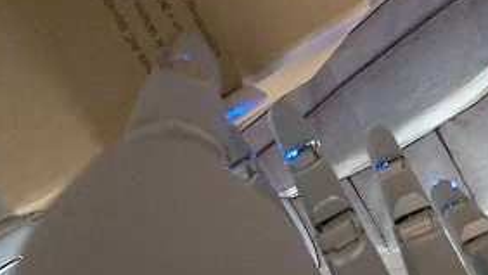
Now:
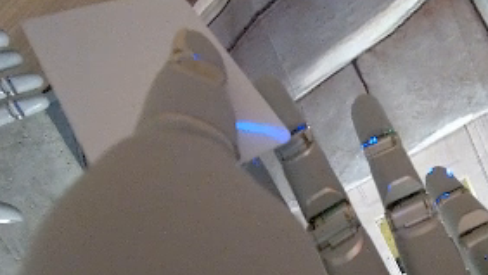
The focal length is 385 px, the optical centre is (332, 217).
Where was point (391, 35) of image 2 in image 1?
[475, 105]
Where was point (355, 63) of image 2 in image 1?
[438, 130]
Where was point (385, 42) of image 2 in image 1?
[468, 111]
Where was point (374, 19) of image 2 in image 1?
[458, 92]
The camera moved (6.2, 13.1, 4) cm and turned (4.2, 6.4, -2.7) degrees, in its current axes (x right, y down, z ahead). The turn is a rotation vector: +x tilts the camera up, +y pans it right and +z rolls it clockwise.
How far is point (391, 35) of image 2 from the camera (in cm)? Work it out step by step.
In image 1: (475, 105)
Lens distortion: small, but non-square pixels can throw off triangulation
Depth ≈ 51.8 cm
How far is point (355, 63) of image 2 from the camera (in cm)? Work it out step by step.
In image 1: (438, 130)
Lens distortion: small, but non-square pixels can throw off triangulation
Depth ≈ 54.1 cm
